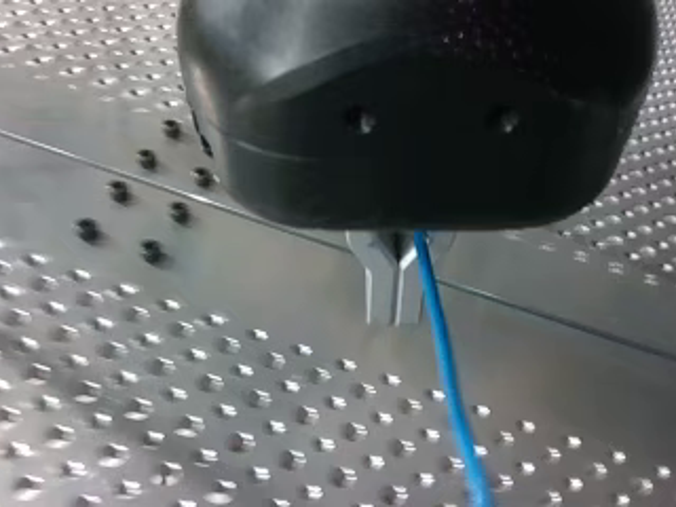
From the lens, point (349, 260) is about 12.5 inches away.
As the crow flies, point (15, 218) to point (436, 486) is 8.5 inches.
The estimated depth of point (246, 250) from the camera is 12.1 inches.
